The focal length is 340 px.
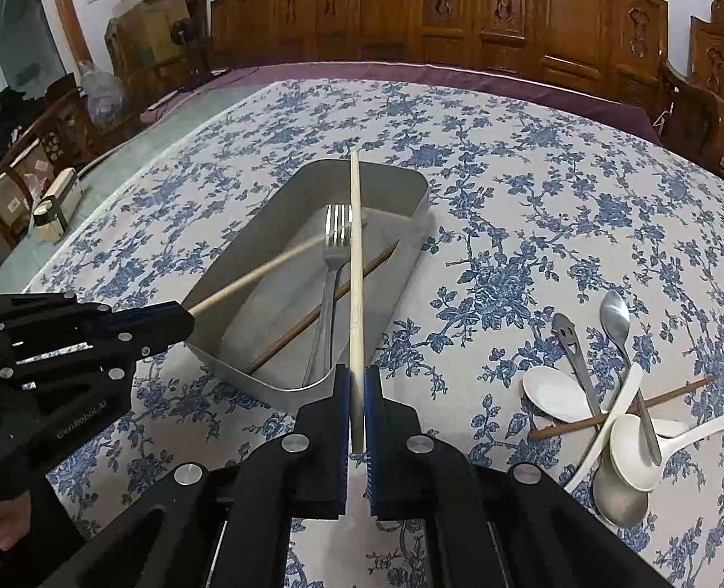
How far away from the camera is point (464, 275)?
0.881 feet

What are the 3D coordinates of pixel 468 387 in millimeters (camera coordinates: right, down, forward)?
(70, 61, 211)

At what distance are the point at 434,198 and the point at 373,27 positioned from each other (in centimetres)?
118.7

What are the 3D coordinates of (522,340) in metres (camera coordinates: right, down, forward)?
(0.115, 0.033, 0.226)

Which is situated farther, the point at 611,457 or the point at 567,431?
the point at 567,431

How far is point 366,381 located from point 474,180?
1.002ft

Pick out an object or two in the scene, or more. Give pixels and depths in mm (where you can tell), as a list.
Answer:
- fork [328, 284]: 275 mm
- pale chopstick [258, 273]
- brown chopstick [374, 262]
- metal tray [408, 184]: 285 mm

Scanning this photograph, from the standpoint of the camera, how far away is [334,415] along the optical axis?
3.64 inches

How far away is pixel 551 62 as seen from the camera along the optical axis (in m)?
0.818

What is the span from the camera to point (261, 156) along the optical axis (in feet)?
1.447

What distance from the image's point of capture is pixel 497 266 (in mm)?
270

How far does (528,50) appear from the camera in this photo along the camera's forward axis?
83.6 cm

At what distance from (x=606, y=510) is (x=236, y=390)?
264mm

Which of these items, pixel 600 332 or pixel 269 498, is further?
pixel 600 332

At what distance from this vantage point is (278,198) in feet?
0.927

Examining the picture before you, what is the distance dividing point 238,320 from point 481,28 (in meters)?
1.233

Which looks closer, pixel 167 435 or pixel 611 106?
pixel 167 435

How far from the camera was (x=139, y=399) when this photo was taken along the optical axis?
22.8 cm
